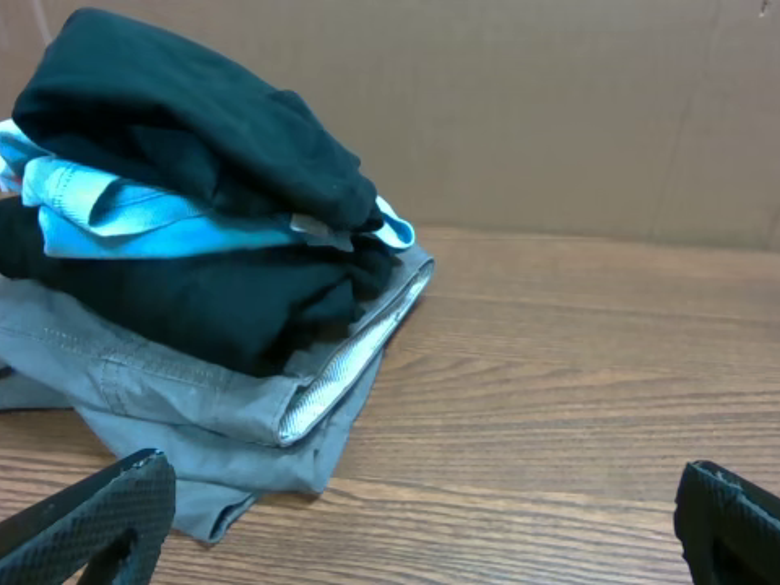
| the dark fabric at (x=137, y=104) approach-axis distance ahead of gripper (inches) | 6.6 |
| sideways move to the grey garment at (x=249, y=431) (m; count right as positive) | -0.092 |
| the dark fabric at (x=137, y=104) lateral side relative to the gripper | left |
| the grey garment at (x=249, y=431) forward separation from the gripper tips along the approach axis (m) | 0.140 |
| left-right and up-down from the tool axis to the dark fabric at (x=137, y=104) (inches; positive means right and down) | (-5.0, -1.8) |
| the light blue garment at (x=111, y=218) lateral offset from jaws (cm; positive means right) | -15.1 |
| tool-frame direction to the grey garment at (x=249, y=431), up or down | down |
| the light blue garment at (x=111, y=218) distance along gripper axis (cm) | 16.8 |
